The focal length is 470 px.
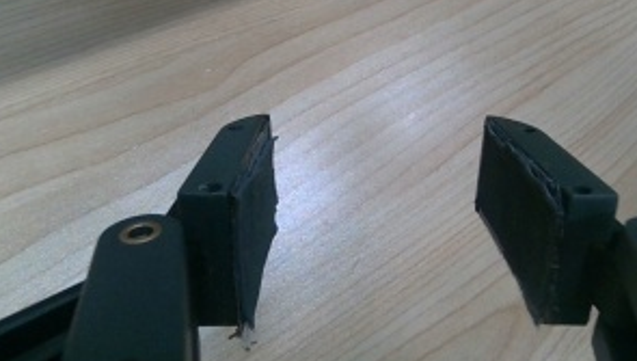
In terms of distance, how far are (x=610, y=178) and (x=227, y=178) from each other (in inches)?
6.79

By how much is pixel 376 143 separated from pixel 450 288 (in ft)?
0.188

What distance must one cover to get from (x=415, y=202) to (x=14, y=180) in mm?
127

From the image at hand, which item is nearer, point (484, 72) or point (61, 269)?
point (61, 269)

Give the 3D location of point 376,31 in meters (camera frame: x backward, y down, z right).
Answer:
(-0.198, -0.064, 0.025)

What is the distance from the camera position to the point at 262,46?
0.599 ft

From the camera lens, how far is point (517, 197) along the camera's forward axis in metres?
0.090

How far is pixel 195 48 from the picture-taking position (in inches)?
6.95

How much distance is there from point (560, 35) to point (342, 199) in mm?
148

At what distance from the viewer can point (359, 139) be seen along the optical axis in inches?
6.81

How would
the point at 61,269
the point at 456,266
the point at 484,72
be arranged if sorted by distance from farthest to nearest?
the point at 484,72 → the point at 456,266 → the point at 61,269

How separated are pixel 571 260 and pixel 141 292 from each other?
67 millimetres

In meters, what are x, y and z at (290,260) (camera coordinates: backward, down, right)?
(-0.149, 0.025, -0.009)

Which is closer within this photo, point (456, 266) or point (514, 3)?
point (456, 266)

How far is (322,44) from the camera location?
18.9 cm

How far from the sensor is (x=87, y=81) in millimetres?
162

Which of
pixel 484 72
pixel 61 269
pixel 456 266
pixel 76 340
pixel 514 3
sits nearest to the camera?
pixel 76 340

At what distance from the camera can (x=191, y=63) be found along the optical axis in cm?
17.3

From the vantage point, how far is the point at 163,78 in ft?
0.552

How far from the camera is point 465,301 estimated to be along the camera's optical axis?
0.504ft

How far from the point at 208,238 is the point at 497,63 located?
0.556 feet

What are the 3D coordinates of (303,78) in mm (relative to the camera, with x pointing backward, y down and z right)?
(-180, -39, -6)
